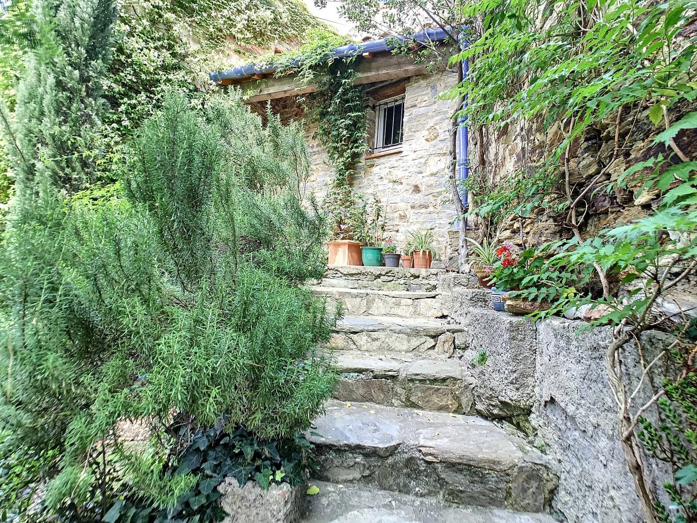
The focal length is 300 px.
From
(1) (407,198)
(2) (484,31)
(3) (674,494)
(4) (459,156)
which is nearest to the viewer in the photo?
(3) (674,494)

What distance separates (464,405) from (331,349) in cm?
89

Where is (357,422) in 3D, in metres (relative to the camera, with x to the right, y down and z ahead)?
(0.05, 0.81, 1.51)

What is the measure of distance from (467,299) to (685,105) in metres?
1.49

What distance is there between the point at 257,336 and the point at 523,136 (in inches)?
85.1

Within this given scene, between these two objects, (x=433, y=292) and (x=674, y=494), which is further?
(x=433, y=292)

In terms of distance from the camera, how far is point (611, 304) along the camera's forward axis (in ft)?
2.82

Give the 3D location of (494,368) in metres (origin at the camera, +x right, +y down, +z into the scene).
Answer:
(0.78, 0.57, 1.60)

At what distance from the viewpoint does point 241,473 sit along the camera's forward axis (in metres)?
1.06

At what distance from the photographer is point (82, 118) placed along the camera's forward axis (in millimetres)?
3607

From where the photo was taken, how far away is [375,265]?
162 inches

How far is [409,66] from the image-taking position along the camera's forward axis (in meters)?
4.27

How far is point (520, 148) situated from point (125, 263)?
94.7 inches

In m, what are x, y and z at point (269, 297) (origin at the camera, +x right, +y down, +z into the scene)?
(-0.31, 0.14, 1.16)

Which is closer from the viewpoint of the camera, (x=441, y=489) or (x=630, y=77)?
(x=630, y=77)

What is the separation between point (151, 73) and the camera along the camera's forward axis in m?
4.38

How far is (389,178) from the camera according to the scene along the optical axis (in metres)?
4.63

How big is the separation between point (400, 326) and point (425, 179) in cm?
281

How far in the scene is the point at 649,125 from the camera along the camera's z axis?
1.14m

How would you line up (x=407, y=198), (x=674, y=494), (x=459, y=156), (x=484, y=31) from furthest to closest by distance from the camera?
(x=407, y=198)
(x=459, y=156)
(x=484, y=31)
(x=674, y=494)

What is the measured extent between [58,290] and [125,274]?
0.16 meters

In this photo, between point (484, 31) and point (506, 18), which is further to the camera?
point (484, 31)

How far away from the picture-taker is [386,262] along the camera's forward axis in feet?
13.2
